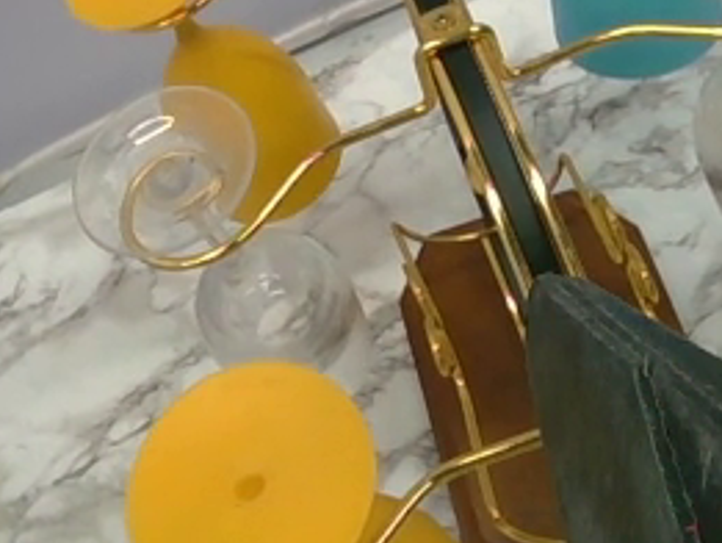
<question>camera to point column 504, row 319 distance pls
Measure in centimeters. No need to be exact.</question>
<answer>roughly 59 cm</answer>
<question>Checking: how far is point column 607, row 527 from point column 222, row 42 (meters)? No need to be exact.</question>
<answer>roughly 0.41 m</answer>
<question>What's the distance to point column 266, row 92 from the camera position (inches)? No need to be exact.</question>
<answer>roughly 20 in</answer>
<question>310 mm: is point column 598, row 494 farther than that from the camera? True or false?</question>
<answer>false</answer>
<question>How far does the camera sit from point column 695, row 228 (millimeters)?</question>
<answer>roughly 612 mm</answer>
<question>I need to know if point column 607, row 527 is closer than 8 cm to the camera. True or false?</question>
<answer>false</answer>
